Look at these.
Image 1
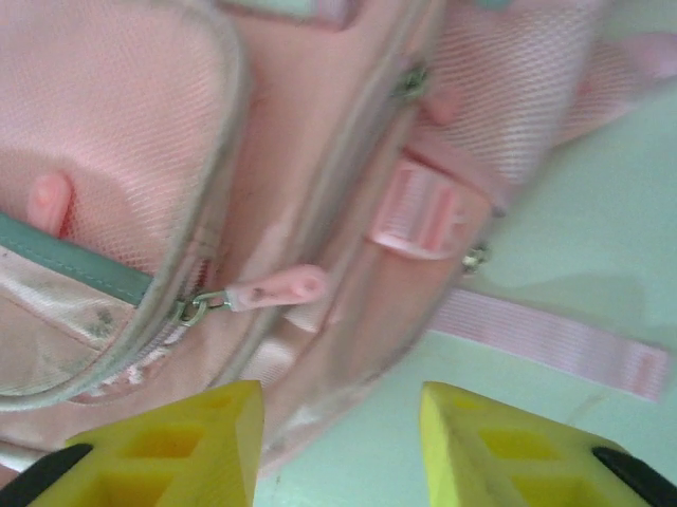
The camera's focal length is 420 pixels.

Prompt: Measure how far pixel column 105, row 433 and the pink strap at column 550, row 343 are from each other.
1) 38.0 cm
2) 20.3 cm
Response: 2)

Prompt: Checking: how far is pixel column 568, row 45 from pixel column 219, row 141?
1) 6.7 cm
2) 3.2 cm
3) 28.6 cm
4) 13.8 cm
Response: 4)

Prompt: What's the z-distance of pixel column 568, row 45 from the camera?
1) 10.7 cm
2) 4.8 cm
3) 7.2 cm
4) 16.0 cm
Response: 4)

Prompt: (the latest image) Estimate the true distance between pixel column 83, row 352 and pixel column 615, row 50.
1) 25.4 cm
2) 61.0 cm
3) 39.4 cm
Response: 1)

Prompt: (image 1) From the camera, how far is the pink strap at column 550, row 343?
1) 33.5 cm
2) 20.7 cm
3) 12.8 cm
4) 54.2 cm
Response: 2)

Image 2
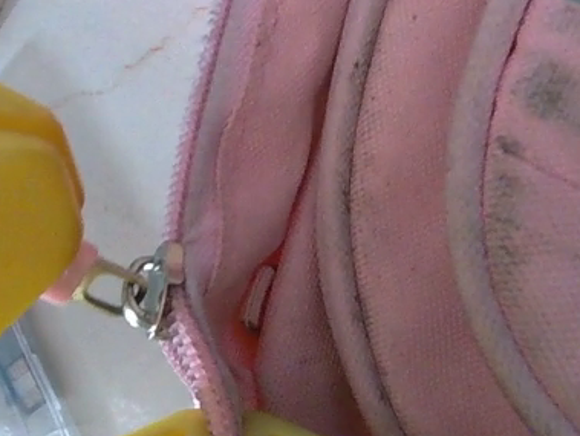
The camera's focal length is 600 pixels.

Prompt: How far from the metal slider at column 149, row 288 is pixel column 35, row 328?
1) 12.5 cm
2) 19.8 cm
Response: 1)

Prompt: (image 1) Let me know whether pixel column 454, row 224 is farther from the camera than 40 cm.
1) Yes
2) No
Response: 2)

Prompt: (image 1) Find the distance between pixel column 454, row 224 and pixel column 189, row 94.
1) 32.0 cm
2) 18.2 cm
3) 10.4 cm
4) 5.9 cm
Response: 3)

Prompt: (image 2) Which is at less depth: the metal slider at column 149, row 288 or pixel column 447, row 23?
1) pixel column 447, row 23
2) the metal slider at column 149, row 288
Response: 2)

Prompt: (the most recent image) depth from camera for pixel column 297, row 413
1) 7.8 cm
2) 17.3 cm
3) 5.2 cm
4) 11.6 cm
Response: 4)

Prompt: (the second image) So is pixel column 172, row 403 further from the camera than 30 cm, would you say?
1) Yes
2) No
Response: 2)

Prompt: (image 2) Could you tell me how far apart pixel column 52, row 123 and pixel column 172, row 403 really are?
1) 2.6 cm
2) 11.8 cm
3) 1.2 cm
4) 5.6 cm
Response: 2)

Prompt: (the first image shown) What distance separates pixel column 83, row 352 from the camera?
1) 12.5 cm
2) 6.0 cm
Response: 1)

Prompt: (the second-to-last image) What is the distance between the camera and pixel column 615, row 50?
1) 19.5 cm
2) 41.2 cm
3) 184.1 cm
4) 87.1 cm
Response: 1)

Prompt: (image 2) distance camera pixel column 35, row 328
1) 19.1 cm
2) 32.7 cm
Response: 1)

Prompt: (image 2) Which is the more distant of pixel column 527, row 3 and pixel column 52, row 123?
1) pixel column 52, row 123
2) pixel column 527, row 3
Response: 2)

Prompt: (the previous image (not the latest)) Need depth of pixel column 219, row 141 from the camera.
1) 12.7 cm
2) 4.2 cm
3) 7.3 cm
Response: 1)

